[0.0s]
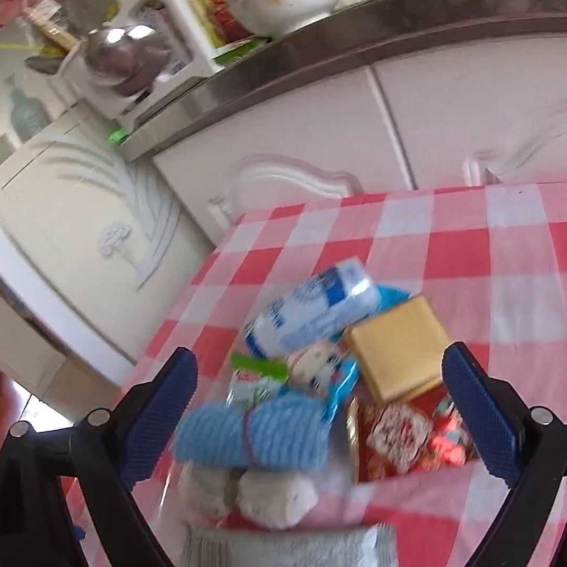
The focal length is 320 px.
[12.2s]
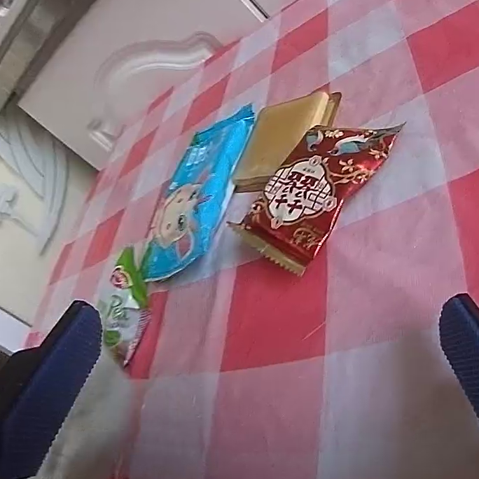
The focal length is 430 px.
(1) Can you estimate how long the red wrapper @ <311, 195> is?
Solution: 2.8 in.
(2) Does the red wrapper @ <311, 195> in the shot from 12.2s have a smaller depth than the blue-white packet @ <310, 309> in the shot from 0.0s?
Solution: Yes.
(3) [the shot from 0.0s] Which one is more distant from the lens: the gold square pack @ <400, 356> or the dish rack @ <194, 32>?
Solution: The dish rack.
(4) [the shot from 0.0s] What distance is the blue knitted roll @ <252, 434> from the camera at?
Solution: 6.2 in.
